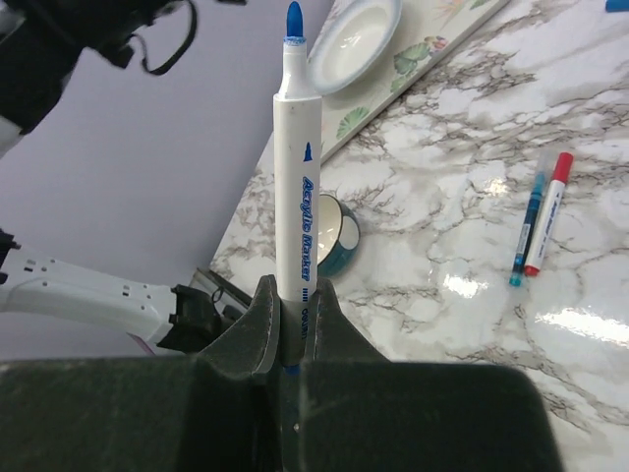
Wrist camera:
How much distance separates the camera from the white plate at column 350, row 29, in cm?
~71cm
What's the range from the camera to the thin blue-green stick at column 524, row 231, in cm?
~36cm
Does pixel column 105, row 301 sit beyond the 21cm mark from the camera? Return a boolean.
true
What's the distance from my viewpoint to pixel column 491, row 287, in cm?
~37cm
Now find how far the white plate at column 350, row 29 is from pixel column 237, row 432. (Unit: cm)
~78cm
